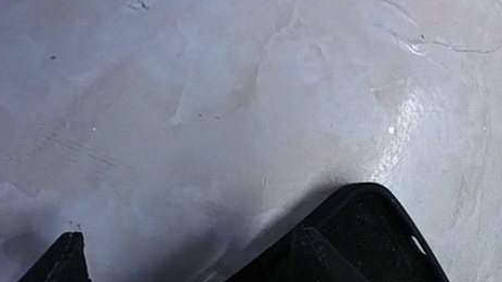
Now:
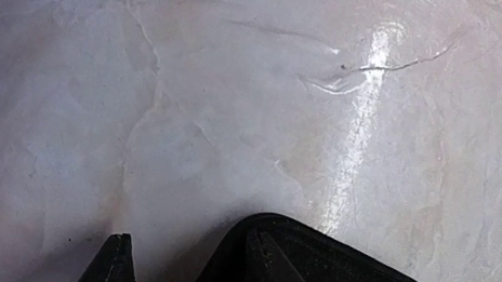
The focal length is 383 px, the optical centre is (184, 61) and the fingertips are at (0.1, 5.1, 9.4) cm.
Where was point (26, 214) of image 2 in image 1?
[165, 85]
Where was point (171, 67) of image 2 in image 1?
[305, 1]
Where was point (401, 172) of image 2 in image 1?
[457, 128]
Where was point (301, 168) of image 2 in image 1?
[388, 99]
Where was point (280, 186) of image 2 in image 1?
[373, 109]
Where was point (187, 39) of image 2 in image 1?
out of view
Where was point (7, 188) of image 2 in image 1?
[152, 60]
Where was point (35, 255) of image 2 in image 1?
[163, 124]
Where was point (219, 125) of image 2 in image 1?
[334, 51]
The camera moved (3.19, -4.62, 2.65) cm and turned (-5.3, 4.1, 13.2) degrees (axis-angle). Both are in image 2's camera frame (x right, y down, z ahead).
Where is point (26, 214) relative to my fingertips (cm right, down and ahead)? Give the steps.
Match in image 1: (165, 85)
Lens distortion: too large to triangulate
Depth ≈ 10.0 cm
Right of the camera ≈ -4.6 cm
Down from the camera ≈ 4.5 cm
Offset = (right, down, depth) − fingertips = (-4.6, 4.5, 10.0) − (0.1, 5.1, 9.4) = (-4.7, -0.6, 0.6) cm
If I closed now, would that point be between the fingertips? maybe
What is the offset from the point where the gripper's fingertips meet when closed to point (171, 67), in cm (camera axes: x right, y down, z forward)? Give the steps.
Match in image 1: (305, 1)
Lens distortion: small
Corrected for the turn = (305, 1) rotated by (5.3, -4.1, -13.2) degrees = (257, -57)
Shift in y = -57 − 67 = -124 px
Pixels from centre = -57 − 61 = -118 px
Depth = (focal length × move down − pixels from centre × move ahead) ÷ shift = (383 × (-4.62) − (-118) × 2.65) ÷ (-124) = (-1769.46 − (-312.7)) ÷ (-124) = -1456.76 ÷ (-124) = 11.7 cm
Right of the camera = (x − centre x) × depth ÷ focal length = (171 − 184) × 11.7 ÷ 383 = -0.4 cm
Down from the camera = (y − centre y) × depth ÷ focal length = (67 − 61) × 11.7 ÷ 383 = 0.2 cm
Offset = (right, down, depth) − fingertips = (-0.4, 0.2, 11.7) − (0.1, 5.1, 9.4) = (-0.5, -4.9, 2.3) cm
If I closed now, would that point be between the fingertips? no
